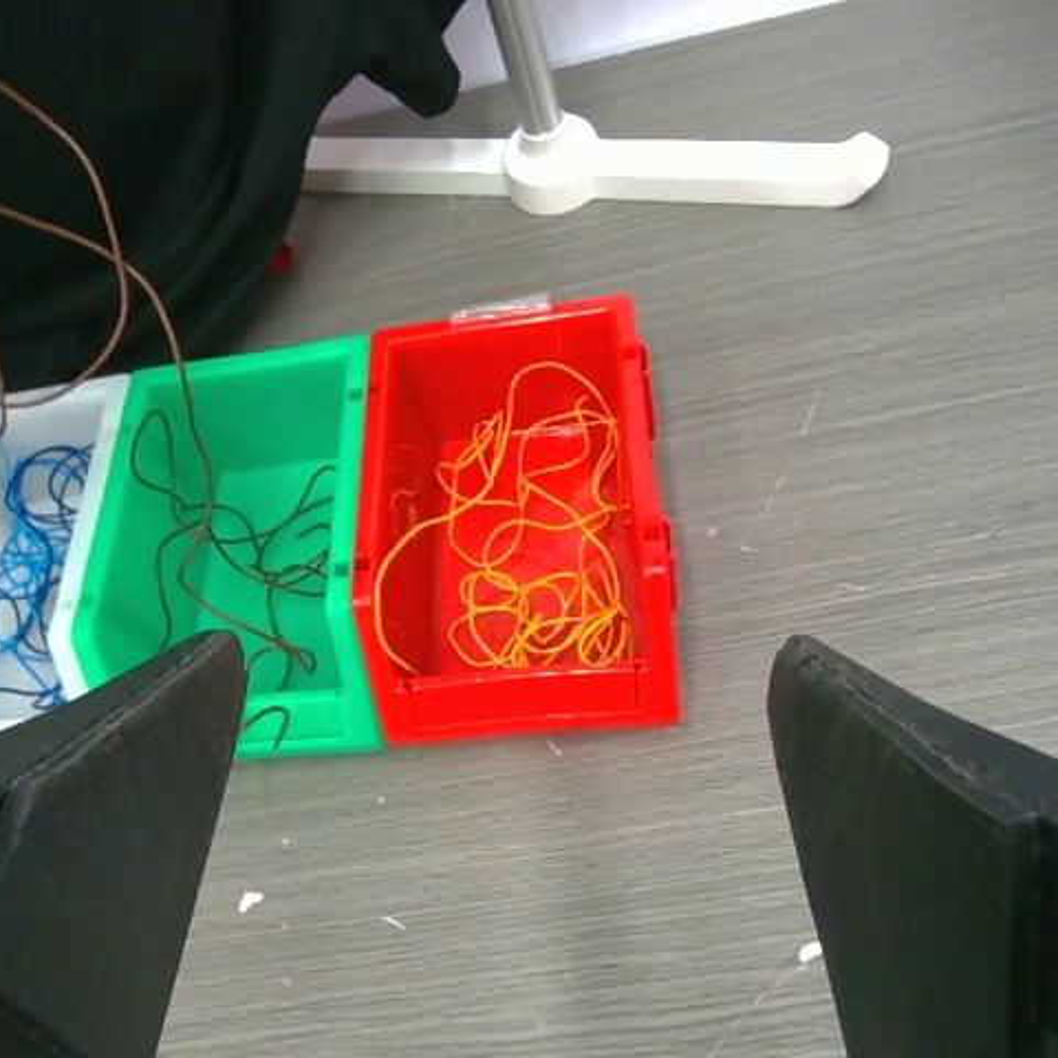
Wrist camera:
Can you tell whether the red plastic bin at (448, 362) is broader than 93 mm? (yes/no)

yes

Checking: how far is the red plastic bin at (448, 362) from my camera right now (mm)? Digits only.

439

